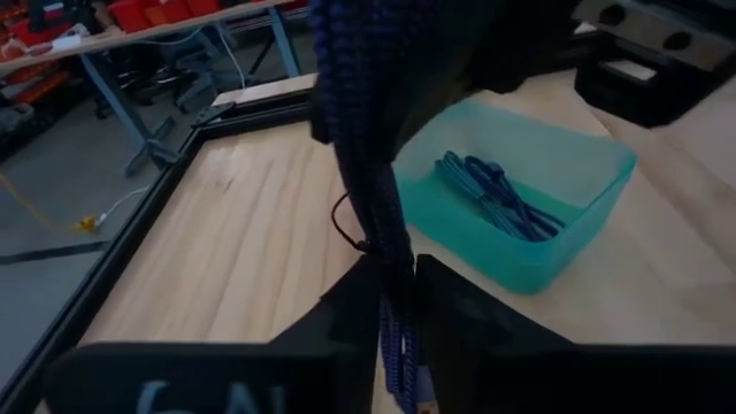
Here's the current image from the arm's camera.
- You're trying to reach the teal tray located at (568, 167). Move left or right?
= right
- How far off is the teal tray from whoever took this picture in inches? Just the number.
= 12.4
